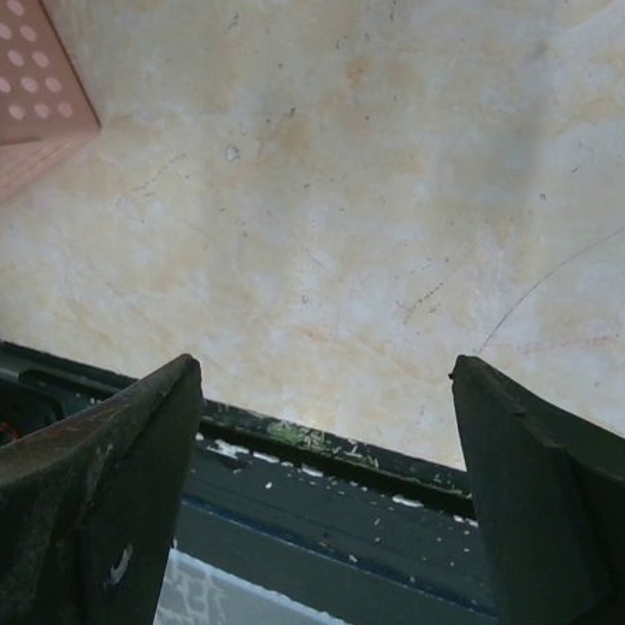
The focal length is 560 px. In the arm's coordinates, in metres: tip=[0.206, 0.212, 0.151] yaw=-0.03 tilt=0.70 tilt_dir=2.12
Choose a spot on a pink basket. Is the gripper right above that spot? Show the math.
Pink basket: at (24, 107)
Where the gripper would land: (455, 254)
Gap right in the picture ≈ -0.218 m
Gap up in the picture ≈ 0.066 m
Picture right, in the arm's axes = (cos(yaw), sin(yaw)) = (cos(-0.03), sin(-0.03)) = (1.000, -0.030)
Picture up, in the arm's axes = (-sin(yaw), cos(yaw)) = (0.030, 1.000)
Move = gap right * picture right + gap up * picture up = -0.218 * (1.000, -0.030) + 0.066 * (0.030, 1.000) = (-0.216, 0.073) m
Target = tip + move = (0.206, 0.212) + (-0.216, 0.073) = (-0.010, 0.285) m
Distance to move = sqrt((-0.216)^2 + 0.073^2) = 0.228 m
Lined up (within 0.02 m)? 0.228 >= 0.02, so no
